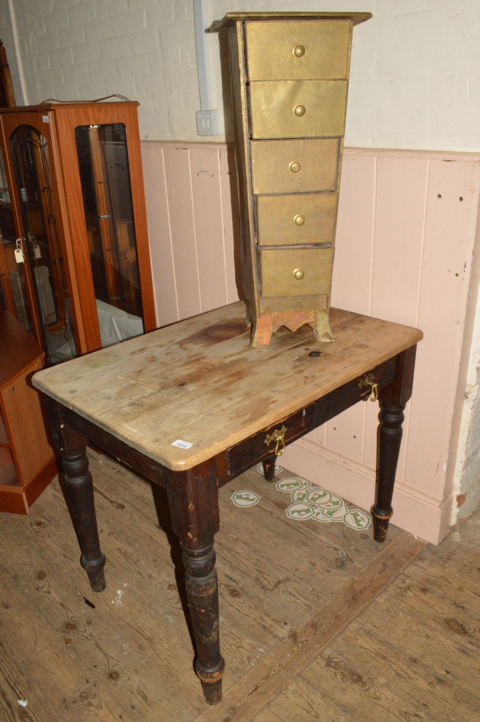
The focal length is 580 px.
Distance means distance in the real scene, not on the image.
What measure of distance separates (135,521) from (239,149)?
4.63 ft

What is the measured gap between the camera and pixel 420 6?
1551 millimetres

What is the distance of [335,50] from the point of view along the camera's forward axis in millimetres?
1431

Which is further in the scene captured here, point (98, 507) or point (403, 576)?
point (98, 507)

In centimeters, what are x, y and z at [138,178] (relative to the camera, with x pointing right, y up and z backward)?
(-43, 78, -246)

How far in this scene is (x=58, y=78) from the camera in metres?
3.01

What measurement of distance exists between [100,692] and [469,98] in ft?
6.17

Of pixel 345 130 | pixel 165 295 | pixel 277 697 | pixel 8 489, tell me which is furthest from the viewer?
pixel 165 295

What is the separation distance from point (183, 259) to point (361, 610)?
5.17 ft

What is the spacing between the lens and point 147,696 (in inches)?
61.0

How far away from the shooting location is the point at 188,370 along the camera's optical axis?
155 centimetres

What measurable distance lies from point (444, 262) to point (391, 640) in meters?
1.12

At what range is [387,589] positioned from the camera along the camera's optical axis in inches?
72.6

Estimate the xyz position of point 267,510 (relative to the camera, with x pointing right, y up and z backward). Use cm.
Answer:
(10, -58, -222)

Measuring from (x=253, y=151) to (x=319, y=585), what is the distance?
53.0 inches

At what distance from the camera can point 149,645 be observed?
170 cm

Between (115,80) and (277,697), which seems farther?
(115,80)

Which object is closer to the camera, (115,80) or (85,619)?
(85,619)

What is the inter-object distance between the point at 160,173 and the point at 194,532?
1.73 m

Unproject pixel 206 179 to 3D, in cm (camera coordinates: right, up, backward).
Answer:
(-14, 73, -230)

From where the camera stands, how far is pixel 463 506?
2.07 meters

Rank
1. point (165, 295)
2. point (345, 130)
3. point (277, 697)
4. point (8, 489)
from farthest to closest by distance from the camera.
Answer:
point (165, 295) > point (8, 489) > point (345, 130) > point (277, 697)

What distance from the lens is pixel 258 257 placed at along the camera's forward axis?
5.26 ft
